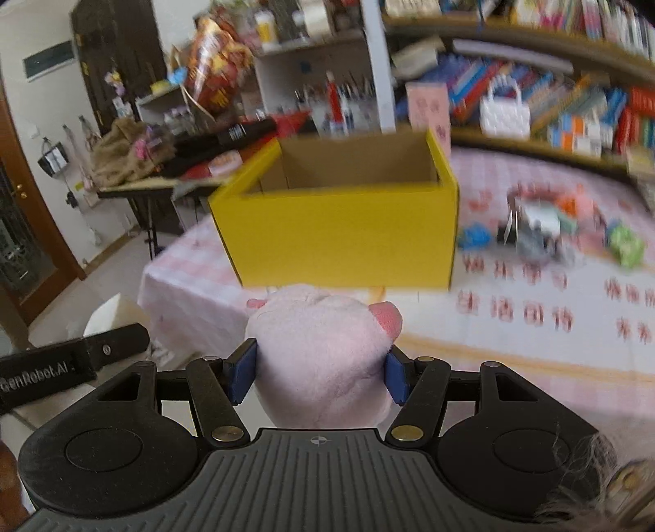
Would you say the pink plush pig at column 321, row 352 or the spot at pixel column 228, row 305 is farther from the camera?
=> the spot at pixel column 228, row 305
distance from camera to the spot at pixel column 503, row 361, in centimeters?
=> 22cm
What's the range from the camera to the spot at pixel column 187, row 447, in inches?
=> 2in
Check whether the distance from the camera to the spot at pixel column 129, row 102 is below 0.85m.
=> no
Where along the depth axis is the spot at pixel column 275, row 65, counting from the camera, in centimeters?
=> 84cm
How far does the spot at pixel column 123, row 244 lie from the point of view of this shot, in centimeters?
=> 227cm
